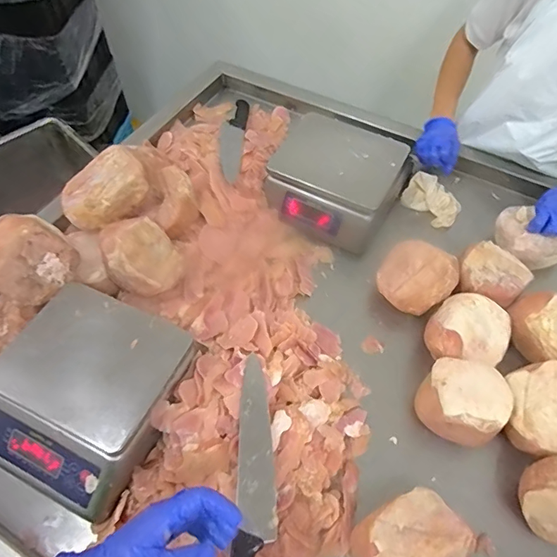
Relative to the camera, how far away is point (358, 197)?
32.34 inches

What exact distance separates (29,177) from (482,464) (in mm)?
1433

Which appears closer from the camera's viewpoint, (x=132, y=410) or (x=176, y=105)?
(x=132, y=410)

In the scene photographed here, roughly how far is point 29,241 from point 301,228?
18.51 inches

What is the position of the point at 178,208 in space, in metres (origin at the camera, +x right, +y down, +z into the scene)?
(-0.173, -0.122, 0.783)

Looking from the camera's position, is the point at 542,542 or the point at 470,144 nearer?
the point at 542,542

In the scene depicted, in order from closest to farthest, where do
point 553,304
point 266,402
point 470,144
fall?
1. point 266,402
2. point 553,304
3. point 470,144

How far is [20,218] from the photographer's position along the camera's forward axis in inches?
25.34

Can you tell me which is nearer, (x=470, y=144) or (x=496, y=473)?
(x=496, y=473)

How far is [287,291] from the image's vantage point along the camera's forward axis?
809mm

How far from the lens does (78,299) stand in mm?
666

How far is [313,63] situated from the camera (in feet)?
6.722

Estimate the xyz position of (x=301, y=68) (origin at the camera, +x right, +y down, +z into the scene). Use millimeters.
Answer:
(105, -948, 2052)

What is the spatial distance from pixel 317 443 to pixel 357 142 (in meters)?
0.551

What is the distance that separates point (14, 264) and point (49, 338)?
0.117m

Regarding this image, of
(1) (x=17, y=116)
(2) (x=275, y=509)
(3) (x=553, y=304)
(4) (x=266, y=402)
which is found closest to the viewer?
(2) (x=275, y=509)

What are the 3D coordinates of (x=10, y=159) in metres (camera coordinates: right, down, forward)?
(-0.777, -0.346, 1.320)

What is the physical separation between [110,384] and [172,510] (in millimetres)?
238

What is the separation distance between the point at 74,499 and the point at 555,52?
3.364 ft

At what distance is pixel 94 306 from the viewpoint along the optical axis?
65.4 cm

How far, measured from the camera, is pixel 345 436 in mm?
673

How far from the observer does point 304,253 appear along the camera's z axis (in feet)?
2.853

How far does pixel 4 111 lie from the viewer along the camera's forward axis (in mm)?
1490
